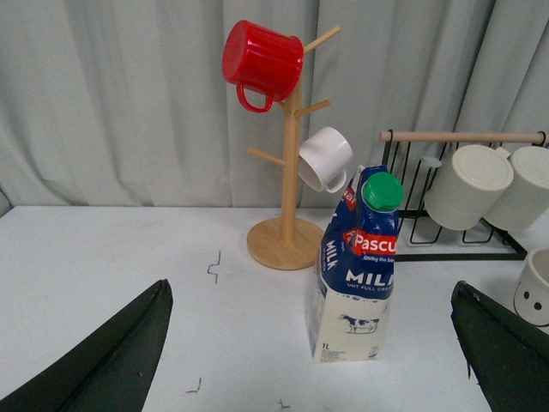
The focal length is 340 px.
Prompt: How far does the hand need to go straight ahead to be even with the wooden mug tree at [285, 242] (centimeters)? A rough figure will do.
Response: About 35 centimeters.

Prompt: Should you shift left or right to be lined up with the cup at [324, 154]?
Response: Right.

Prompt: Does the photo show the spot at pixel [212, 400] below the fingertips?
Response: Yes.

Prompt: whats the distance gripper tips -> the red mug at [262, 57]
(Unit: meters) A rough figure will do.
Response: About 0.31 meters.

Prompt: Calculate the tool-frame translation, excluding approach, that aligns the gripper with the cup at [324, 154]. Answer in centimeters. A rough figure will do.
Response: Right: 6 centimeters, down: 10 centimeters.

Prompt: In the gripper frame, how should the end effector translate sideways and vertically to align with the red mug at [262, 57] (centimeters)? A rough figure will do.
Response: Left: 2 centimeters, up: 3 centimeters.

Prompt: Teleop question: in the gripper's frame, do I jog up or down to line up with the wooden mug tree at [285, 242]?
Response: Down.

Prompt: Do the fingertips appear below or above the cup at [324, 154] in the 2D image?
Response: Below.

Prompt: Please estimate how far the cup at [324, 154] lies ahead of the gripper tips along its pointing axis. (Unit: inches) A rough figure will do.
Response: About 14 inches.

